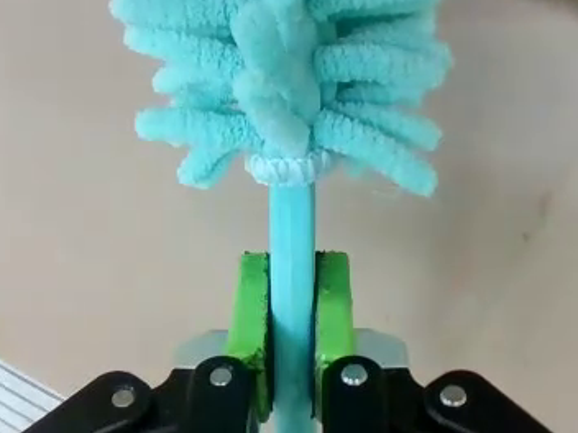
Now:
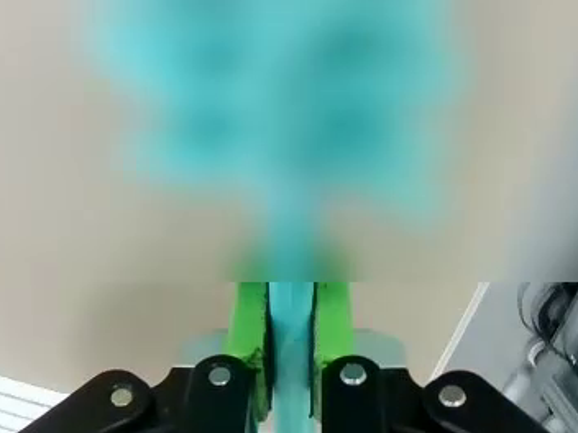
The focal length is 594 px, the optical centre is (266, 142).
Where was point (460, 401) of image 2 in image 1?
on the gripper
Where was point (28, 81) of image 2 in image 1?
[335, 204]
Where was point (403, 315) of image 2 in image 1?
out of view
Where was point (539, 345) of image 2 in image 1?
out of view
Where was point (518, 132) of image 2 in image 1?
out of view
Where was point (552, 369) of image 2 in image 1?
out of view
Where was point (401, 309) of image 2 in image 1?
out of view
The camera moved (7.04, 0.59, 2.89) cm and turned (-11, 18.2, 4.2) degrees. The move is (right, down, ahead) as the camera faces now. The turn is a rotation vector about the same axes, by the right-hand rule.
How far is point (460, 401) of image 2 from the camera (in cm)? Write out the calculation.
In image 1: it moves with the camera, so can't triangulate
Estimated depth ≈ 9.2 cm
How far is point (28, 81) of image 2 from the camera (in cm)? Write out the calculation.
In image 1: (335, 204)
Lens distortion: too large to triangulate
Estimated depth ≈ 34.6 cm
